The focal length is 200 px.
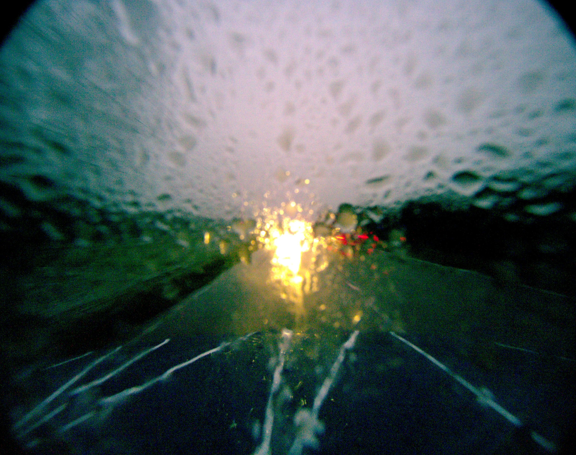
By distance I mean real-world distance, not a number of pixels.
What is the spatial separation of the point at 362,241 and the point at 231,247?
159ft

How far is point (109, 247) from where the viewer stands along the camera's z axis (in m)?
61.0

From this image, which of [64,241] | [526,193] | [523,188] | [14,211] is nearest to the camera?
[14,211]

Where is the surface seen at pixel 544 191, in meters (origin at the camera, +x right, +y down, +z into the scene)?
(11.77, -1.77, 9.32)

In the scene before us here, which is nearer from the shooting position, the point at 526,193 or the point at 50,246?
the point at 50,246

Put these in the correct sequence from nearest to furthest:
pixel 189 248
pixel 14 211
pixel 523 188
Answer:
pixel 14 211 < pixel 523 188 < pixel 189 248

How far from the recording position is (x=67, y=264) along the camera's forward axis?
32.2 meters

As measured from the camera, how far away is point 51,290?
17917 millimetres

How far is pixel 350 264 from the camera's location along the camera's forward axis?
894cm

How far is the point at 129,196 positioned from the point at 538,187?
1952 centimetres

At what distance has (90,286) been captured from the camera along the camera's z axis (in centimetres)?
1844

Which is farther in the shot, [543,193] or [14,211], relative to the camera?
[543,193]

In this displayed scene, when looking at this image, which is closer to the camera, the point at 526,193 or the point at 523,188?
the point at 526,193

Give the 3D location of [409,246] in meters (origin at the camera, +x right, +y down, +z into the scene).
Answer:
(10.35, 1.42, 17.47)

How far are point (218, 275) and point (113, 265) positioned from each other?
3335 cm

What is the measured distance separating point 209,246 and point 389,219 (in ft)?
165

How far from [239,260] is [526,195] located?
15650 millimetres

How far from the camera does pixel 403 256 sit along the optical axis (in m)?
10.5

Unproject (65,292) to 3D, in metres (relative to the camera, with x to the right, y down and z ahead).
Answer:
(-18.81, 5.27, 16.97)

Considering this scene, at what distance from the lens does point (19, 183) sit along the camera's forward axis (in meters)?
5.13

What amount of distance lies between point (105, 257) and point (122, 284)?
1149 inches

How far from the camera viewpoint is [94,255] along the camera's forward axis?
4283 centimetres

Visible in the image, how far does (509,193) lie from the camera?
10333 millimetres
